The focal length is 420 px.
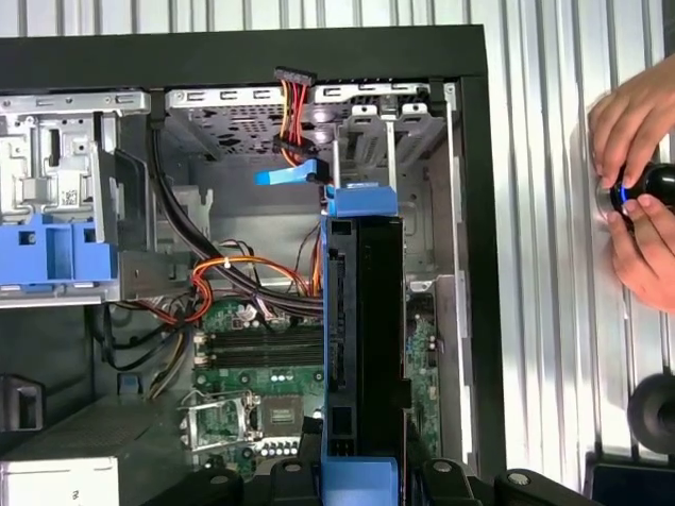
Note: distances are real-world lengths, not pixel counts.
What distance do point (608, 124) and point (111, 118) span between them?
455 millimetres

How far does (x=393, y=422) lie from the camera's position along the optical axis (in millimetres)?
126

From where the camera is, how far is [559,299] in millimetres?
451

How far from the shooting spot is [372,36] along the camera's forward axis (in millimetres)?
276

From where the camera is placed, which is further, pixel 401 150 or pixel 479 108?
pixel 401 150

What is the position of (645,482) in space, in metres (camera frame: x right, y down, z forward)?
(0.322, 0.239, 0.431)

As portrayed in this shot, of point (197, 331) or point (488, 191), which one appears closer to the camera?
point (488, 191)

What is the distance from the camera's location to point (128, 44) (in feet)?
0.900

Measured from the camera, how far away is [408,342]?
421 mm

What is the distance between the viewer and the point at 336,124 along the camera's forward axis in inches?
13.02

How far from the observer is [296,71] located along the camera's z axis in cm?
26.4

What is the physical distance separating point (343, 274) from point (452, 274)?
0.182m

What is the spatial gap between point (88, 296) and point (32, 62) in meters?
0.157

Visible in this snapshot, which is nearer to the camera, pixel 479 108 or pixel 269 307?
pixel 479 108

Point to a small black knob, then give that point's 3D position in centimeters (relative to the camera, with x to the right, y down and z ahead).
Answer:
[657, 186], at (31.8, -6.6, 41.3)

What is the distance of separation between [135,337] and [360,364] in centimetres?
37.7

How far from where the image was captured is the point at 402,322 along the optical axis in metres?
0.127

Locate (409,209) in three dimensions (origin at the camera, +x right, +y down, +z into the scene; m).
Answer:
(0.076, -0.045, 0.445)

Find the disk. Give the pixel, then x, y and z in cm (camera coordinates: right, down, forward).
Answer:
(366, 339), at (0.9, 2.6, 12.6)
